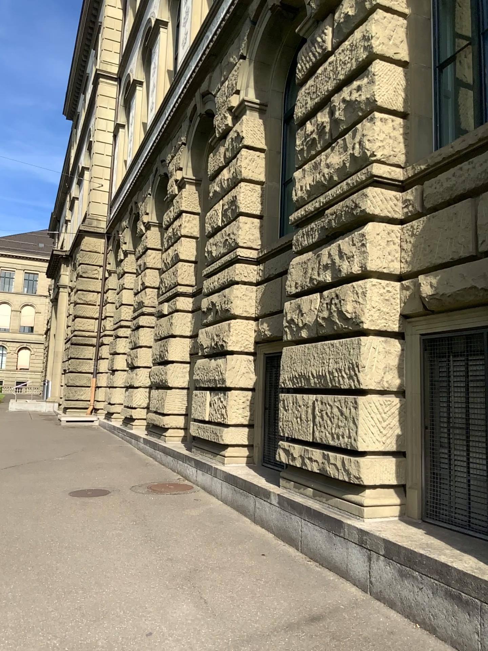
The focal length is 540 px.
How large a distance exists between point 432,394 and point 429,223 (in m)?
1.42

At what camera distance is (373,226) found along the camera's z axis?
478cm

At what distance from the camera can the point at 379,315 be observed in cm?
461

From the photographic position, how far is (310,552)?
470 cm

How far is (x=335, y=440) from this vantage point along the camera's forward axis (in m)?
4.86

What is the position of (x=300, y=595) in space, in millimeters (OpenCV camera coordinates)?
(415, 2017, 3949)

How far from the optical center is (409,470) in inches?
179

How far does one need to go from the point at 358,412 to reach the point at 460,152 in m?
2.27

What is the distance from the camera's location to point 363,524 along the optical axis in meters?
4.23

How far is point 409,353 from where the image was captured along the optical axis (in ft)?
15.4

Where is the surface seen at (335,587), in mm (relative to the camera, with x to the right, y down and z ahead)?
(697, 2026, 4078)

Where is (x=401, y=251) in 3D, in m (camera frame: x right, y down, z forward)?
(1.37, -0.58, 4.68)

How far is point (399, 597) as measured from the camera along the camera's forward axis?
3658mm

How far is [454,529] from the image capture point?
13.8 ft
